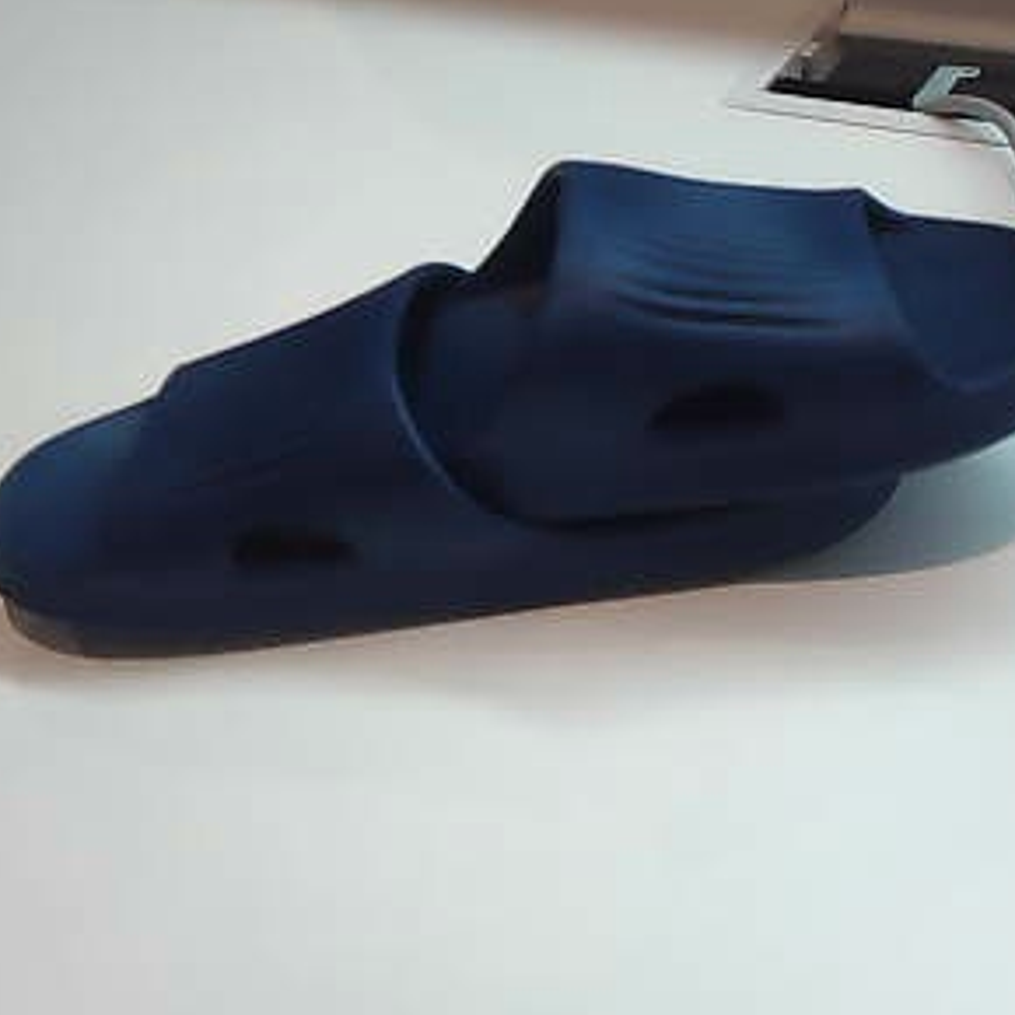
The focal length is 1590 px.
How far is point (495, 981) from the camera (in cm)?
38.0
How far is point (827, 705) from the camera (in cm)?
43.1
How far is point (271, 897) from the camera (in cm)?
40.9
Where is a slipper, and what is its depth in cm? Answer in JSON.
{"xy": [673, 344], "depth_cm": 41.2}
